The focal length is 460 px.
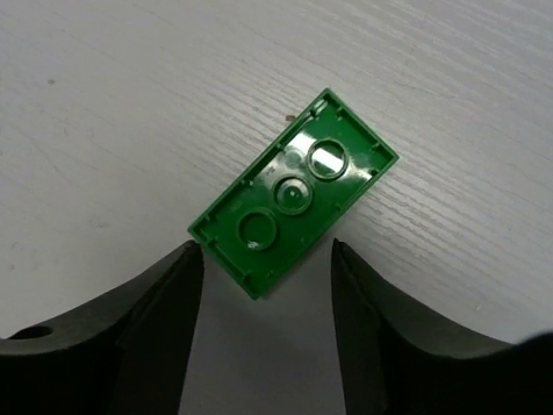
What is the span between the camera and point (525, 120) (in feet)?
0.482

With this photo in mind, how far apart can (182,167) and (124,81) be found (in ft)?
0.123

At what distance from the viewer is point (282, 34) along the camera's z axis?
155mm

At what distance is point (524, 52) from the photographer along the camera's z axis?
5.79 inches

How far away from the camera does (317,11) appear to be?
154mm

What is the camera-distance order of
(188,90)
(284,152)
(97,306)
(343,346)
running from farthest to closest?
(188,90) → (284,152) → (343,346) → (97,306)

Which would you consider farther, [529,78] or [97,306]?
[529,78]

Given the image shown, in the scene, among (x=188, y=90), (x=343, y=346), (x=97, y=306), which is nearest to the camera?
(x=97, y=306)

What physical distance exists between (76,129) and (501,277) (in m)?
0.155

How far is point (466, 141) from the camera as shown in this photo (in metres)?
0.149

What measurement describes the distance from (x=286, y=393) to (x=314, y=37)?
4.77 inches

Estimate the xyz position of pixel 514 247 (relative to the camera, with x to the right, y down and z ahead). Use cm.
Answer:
(7.8, 1.3, 14.7)

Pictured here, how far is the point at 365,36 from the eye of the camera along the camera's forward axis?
6.01 inches

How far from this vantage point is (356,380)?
0.097 metres

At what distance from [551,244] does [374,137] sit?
6.9 cm

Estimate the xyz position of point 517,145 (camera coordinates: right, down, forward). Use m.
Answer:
(0.079, -0.020, 0.147)

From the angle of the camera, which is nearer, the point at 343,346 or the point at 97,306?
the point at 97,306

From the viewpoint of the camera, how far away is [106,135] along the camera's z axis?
0.162m

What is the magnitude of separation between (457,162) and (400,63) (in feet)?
0.125

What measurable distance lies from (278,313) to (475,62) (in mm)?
107

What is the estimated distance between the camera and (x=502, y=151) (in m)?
0.147

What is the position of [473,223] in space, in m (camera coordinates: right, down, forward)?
(0.065, 0.005, 0.148)

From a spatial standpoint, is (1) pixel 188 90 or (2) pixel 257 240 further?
(1) pixel 188 90
